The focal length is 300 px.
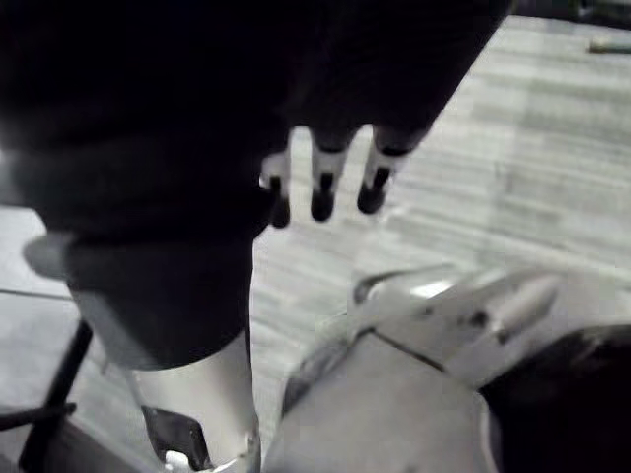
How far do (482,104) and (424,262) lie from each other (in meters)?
0.328

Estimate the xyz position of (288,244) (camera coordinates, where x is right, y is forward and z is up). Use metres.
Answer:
(-0.038, 0.608, 0.005)

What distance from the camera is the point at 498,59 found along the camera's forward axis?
58.4 cm

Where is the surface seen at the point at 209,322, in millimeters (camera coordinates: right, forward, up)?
(-23, 69, -17)

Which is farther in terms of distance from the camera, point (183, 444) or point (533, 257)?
point (533, 257)

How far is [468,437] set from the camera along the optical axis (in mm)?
115

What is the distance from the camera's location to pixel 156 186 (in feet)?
0.166

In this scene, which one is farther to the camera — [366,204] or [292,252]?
[292,252]

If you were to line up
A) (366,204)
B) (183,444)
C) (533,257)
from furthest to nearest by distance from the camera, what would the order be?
1. (533,257)
2. (366,204)
3. (183,444)

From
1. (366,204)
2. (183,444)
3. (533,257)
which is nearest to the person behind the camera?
(183,444)

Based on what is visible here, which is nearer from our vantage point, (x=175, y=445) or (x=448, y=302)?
(x=175, y=445)

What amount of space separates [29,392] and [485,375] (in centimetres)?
87.4

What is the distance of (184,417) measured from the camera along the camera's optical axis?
80 mm

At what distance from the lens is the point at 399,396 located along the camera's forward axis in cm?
12.3

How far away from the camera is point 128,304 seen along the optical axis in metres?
0.062

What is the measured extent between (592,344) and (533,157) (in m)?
0.475

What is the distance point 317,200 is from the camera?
16.0 centimetres

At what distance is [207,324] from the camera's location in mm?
69

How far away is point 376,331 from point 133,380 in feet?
0.364

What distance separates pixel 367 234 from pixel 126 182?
54.2 centimetres

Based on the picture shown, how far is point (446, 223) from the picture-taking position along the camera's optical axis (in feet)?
1.782

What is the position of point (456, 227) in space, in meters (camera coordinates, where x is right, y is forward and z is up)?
(0.270, 0.538, 0.036)

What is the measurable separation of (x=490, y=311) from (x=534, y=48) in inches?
26.52
